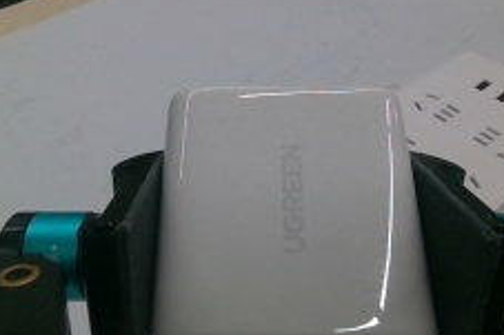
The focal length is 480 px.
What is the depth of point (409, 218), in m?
0.09
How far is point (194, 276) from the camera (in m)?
0.09
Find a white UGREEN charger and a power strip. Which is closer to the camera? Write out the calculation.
White UGREEN charger: pixel (289, 280), depth ≈ 8.6 cm
Power strip: pixel (489, 120), depth ≈ 26.7 cm
Depths: 8.6 < 26.7
Closer: white UGREEN charger
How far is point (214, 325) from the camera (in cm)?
8.4
